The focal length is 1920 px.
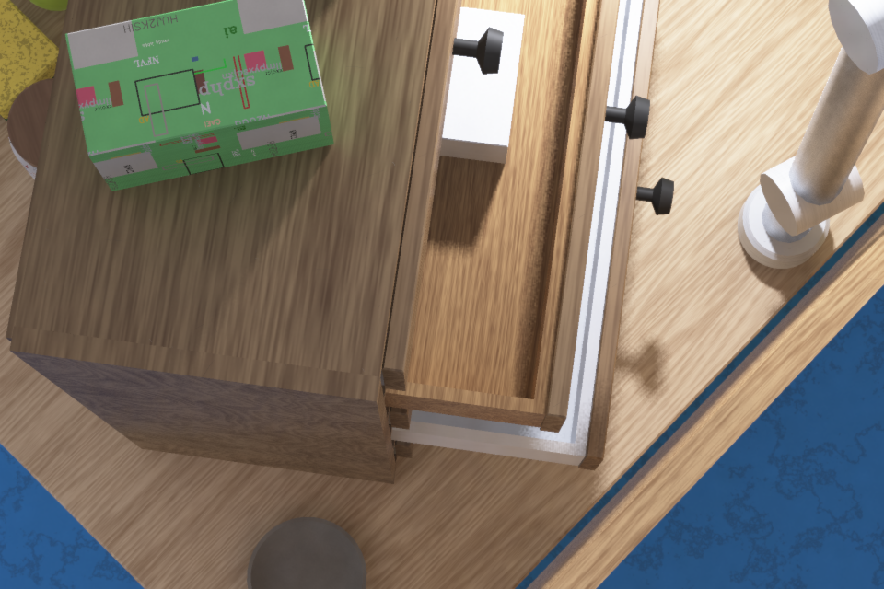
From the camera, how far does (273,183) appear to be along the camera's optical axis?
1.042 metres

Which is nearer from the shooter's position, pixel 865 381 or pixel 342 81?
pixel 342 81

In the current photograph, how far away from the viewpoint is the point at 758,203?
149.2 cm

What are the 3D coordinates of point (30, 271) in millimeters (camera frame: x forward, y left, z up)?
(1032, 221, 13)

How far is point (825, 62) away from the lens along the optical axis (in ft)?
5.088

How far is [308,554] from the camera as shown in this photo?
4.821 ft

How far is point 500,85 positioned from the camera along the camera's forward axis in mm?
1198

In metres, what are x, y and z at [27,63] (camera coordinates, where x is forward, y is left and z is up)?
(1.516, 0.328, 0.183)

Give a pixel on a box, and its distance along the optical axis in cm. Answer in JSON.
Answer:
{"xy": [198, 90], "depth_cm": 97.4}

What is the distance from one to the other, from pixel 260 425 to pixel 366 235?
0.728 ft

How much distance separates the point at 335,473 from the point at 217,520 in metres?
0.100

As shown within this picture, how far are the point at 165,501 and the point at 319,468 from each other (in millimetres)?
130

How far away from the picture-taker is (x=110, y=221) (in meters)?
1.037

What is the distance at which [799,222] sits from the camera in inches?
54.08

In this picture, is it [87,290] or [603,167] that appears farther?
[603,167]

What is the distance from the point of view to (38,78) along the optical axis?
151.6 cm

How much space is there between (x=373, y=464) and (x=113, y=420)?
0.185 meters

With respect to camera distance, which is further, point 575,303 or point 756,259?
point 756,259
